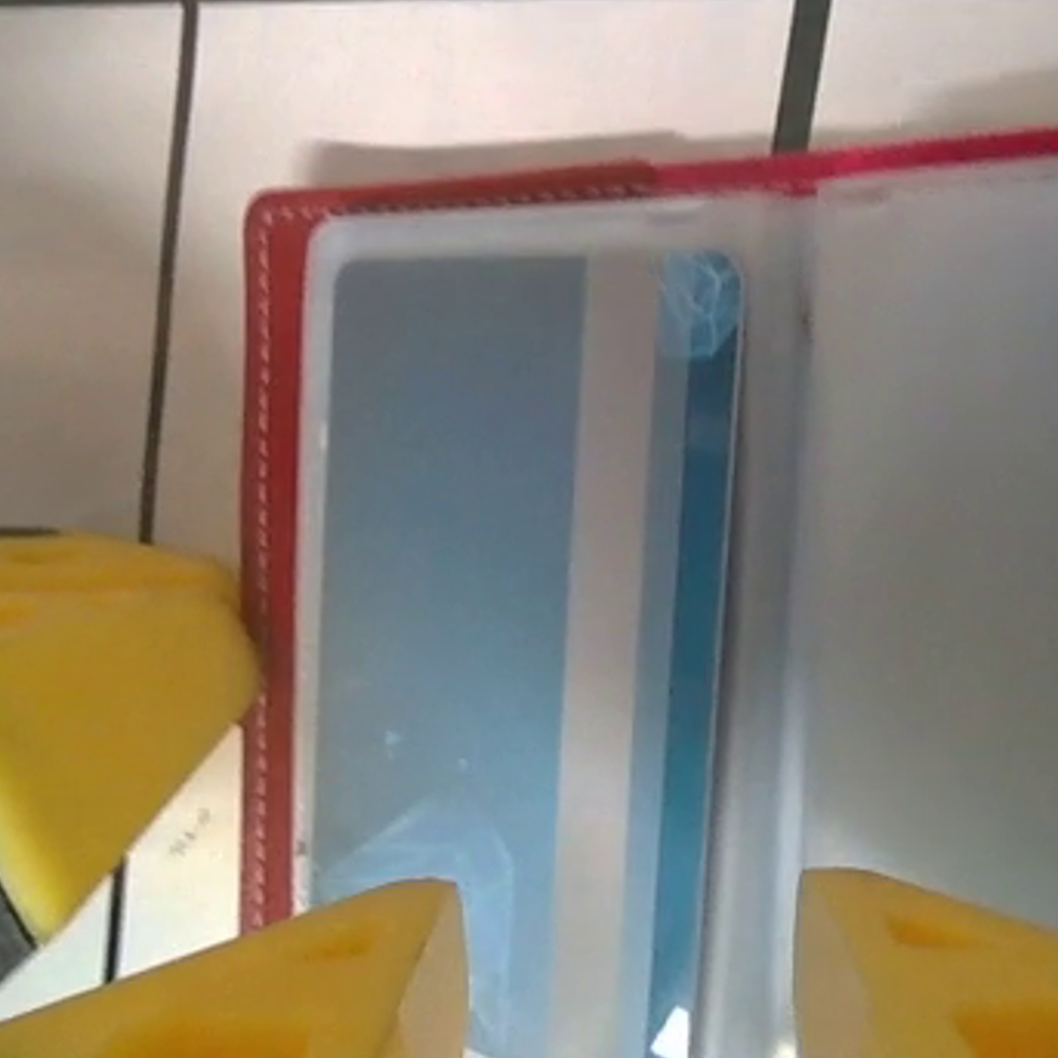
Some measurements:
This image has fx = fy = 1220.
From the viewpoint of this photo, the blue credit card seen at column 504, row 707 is 127 millimetres away.
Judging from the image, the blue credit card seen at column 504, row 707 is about 85 millimetres long.
